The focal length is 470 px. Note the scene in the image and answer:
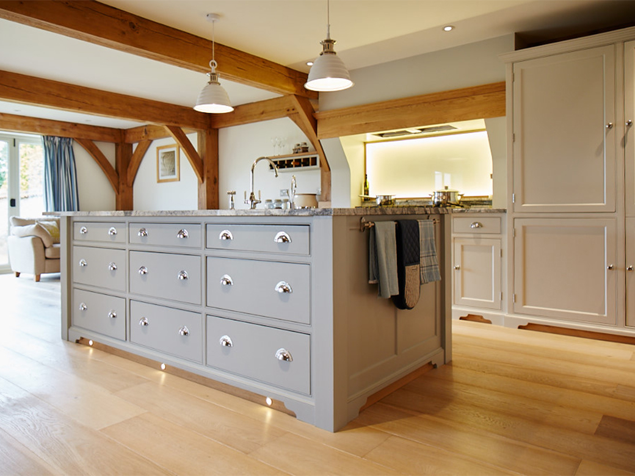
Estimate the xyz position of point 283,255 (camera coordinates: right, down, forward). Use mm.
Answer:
(-150, 76, 2084)

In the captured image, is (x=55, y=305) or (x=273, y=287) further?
(x=55, y=305)

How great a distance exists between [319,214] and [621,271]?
8.16 feet

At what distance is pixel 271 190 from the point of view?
682cm

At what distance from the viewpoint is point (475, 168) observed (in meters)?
4.95

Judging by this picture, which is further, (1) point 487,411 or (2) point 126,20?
(2) point 126,20

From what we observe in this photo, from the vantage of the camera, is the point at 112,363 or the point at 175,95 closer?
the point at 112,363

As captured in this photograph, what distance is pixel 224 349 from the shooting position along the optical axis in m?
2.33

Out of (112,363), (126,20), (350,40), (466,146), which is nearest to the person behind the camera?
(112,363)

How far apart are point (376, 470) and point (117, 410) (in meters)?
1.20

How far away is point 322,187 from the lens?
6.14 meters

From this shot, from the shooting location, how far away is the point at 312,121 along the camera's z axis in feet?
18.3

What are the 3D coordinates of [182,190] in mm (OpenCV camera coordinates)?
(-2330, -830, 8148)

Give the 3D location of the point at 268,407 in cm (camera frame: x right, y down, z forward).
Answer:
(-23, 78, 217)

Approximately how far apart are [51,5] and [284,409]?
305 centimetres

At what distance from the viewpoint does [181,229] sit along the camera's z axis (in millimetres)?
2531

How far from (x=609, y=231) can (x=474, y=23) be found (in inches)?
75.6

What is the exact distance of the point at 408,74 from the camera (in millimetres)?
4829

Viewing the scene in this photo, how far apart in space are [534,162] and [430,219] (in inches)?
56.9

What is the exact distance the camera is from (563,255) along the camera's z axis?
350 cm

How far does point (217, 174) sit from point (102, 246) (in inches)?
183

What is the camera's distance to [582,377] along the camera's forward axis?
2.61 metres

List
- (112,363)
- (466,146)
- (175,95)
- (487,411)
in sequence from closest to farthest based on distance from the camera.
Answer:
(487,411) → (112,363) → (466,146) → (175,95)
